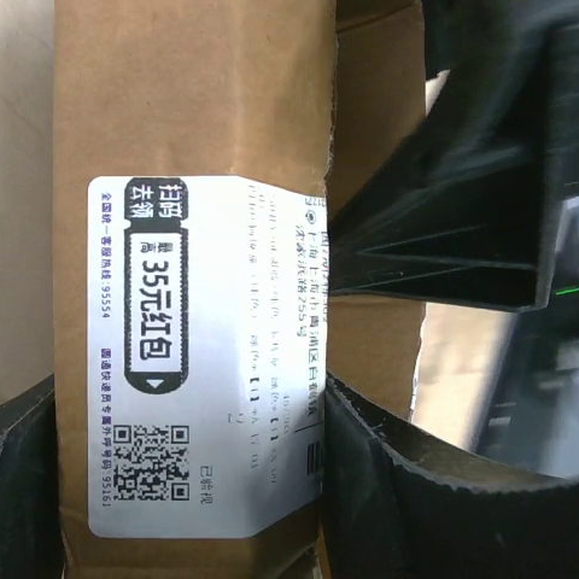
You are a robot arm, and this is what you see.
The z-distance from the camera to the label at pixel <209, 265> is 3.5 inches.
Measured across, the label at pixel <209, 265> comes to 2.0 inches.
